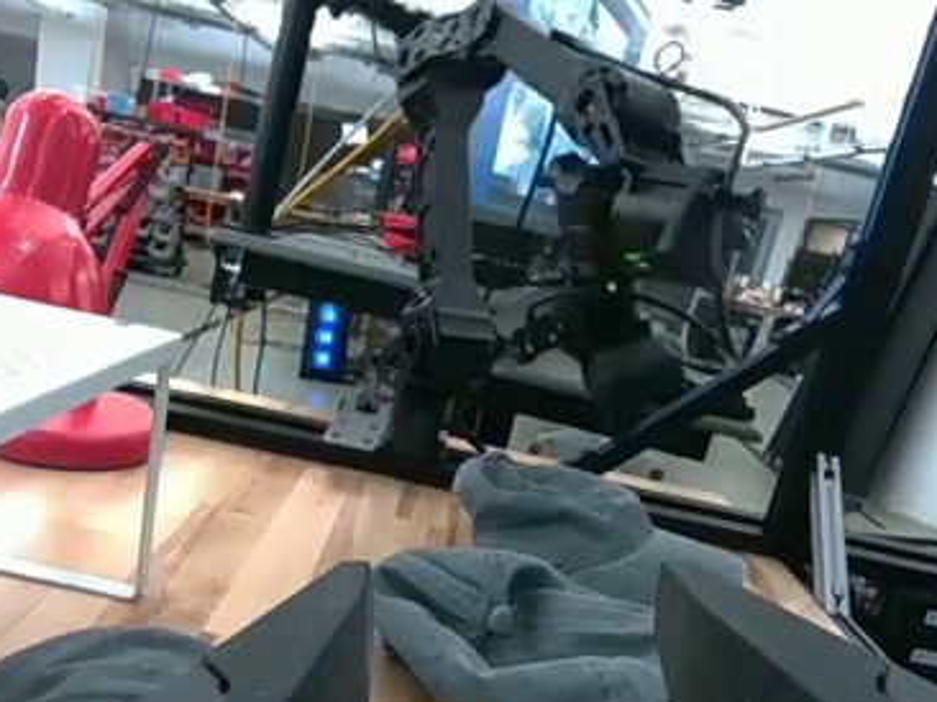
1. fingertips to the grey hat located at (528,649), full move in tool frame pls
3.9 centimeters to the right, then 21.7 centimeters down, then 31.6 centimeters forward
